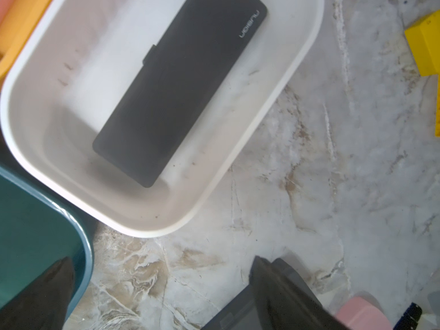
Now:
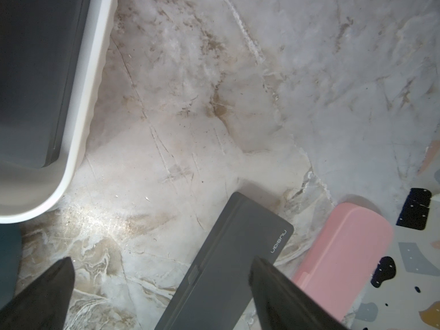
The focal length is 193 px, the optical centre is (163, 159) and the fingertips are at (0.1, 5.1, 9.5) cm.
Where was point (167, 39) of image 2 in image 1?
[270, 116]
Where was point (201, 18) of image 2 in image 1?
[301, 111]
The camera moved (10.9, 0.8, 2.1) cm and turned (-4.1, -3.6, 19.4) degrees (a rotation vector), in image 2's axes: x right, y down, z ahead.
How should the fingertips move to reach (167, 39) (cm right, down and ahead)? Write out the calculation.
In image 1: (270, 116)
Lens distortion: small
Without the rotation = (270, 116) rotated by (4.1, 3.6, -19.4) degrees = (265, 62)
Parallax in x = 265 − 167 = 98 px
Pixels from centre = 265 − 163 = 102 px
Depth = (focal length × move right − pixels from centre × move ahead) ÷ parallax = (193 × 10.9 − 102 × 2.1) ÷ 98 = (2103.7 − 214.2) ÷ 98 = 1889.5 ÷ 98 = 19.3 cm
Right of the camera ≈ 0.4 cm
Down from the camera ≈ -11.3 cm
Offset = (right, down, depth) − fingertips = (0.4, -11.3, 19.3) − (0.1, 5.1, 9.5) = (0.3, -16.4, 9.8) cm
Between the fingers? no
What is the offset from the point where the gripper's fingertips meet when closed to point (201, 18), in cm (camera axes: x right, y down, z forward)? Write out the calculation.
In image 1: (301, 111)
Lens distortion: small
Without the rotation = (301, 111) rotated by (4.1, 3.6, -19.4) degrees = (296, 45)
Parallax in x = 296 − 201 = 95 px
Pixels from centre = 296 − 163 = 133 px
Depth = (focal length × move right − pixels from centre × move ahead) ÷ parallax = (193 × 10.9 − 133 × 2.1) ÷ 95 = (2103.7 − 279.3) ÷ 95 = 1824.4 ÷ 95 = 19.2 cm
Right of the camera ≈ 3.8 cm
Down from the camera ≈ -13.1 cm
Offset = (right, down, depth) − fingertips = (3.8, -13.1, 19.2) − (0.1, 5.1, 9.5) = (3.7, -18.2, 9.7) cm
Between the fingers? no
